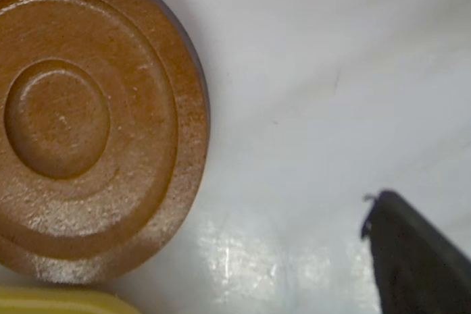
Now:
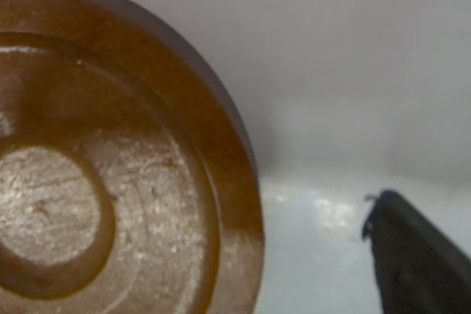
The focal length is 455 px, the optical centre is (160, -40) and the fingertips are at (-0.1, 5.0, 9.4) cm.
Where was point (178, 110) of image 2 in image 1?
[145, 32]
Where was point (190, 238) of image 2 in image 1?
[159, 124]
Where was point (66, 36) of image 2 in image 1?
out of view
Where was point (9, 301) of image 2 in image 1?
[40, 182]
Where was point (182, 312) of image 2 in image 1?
[155, 179]
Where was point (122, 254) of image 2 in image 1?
[114, 142]
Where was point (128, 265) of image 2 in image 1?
[117, 150]
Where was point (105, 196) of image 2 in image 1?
[102, 101]
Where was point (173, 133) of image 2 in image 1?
[144, 47]
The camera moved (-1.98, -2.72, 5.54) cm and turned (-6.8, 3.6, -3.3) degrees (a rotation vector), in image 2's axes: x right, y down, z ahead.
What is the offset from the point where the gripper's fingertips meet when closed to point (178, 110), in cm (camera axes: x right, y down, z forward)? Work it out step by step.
Match in image 1: (145, 32)
Lens distortion: small
Without the rotation = (145, 32) rotated by (6.8, -3.6, 3.3) degrees = (114, -24)
Parallax in y = -24 − 110 = -134 px
Pixels from centre = -24 − (-40) = 16 px
Depth = (focal length × move down − pixels from centre × move ahead) / parallax = (455 × (-2.72) − 16 × 5.54) / (-134) = (-1237.6 − 88.64) / (-134) = -1326.24 / (-134) = 9.9 cm
Right of the camera ≈ 0.4 cm
Down from the camera ≈ 3.1 cm
From the fingertips = (right, down, depth) − fingertips = (0.4, 3.1, 9.9) − (-0.1, 5.0, 9.4) = (0.5, -1.9, 0.5) cm
Between the fingers? maybe
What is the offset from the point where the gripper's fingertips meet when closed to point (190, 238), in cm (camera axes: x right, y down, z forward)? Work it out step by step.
Match in image 1: (159, 124)
Lens distortion: small
Without the rotation = (159, 124) rotated by (6.8, -3.6, 3.3) degrees = (123, 64)
Parallax in y = 64 − 238 = -174 px
Pixels from centre = 64 − (-40) = 104 px
Depth = (focal length × move down − pixels from centre × move ahead) / parallax = (455 × (-2.72) − 104 × 5.54) / (-174) = (-1237.6 − 576.16) / (-174) = -1813.76 / (-174) = 10.4 cm
Right of the camera ≈ 0.7 cm
Down from the camera ≈ 5.9 cm
From the fingertips = (right, down, depth) − fingertips = (0.7, 5.9, 10.4) − (-0.1, 5.0, 9.4) = (0.8, 0.9, 1.0) cm
Between the fingers? maybe
